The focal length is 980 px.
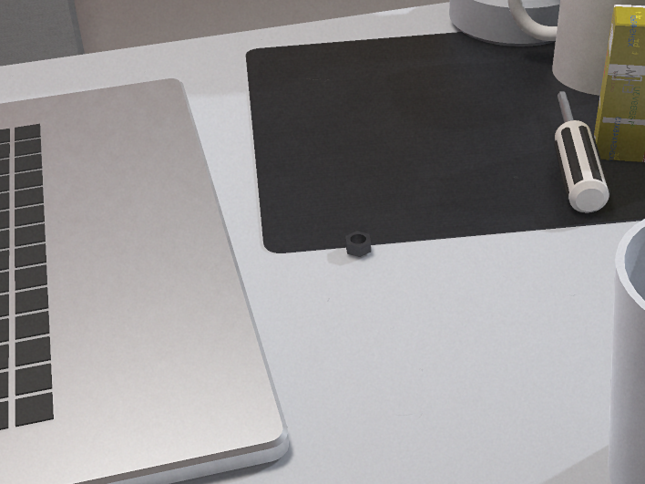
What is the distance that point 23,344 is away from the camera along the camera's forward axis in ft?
1.49

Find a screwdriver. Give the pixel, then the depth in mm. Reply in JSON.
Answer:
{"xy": [579, 162], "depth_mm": 545}

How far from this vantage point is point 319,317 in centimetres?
48.3

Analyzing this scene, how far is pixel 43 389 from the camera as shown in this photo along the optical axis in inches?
16.99

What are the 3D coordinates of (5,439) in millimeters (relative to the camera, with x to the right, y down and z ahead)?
(-134, 83, 409)

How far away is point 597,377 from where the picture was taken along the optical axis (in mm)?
443

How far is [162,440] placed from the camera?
1.332 feet

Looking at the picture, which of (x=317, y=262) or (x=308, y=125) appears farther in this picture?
(x=308, y=125)

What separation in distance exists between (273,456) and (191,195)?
0.634 ft

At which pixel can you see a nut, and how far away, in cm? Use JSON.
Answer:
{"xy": [358, 243], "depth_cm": 52.7}

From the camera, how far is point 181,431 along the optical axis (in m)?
0.41

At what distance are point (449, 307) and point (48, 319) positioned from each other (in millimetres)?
196

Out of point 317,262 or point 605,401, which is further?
point 317,262

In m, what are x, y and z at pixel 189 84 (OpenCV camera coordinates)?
(-0.093, -0.111, 0.686)

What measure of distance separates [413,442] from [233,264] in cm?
14.0

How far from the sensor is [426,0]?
8.189 feet

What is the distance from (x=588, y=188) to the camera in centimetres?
52.9

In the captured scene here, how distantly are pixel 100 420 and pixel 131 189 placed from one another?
0.588 ft
